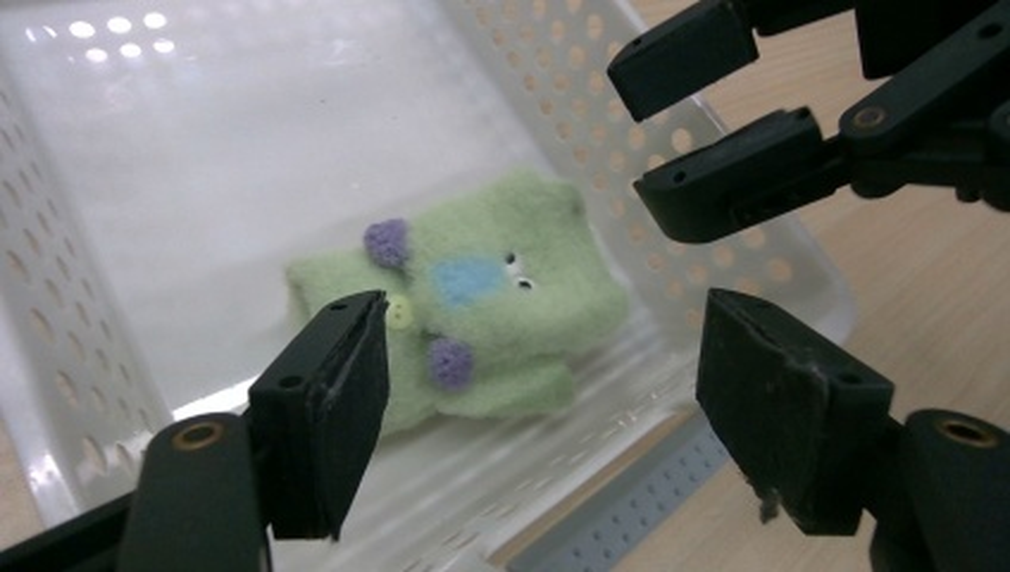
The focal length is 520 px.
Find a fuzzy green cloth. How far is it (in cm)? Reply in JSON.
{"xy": [491, 277], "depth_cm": 17.3}
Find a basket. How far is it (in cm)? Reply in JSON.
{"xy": [225, 127], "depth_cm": 21.6}
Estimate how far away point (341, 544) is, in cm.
17.0
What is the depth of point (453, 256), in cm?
16.9
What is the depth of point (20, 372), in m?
0.096
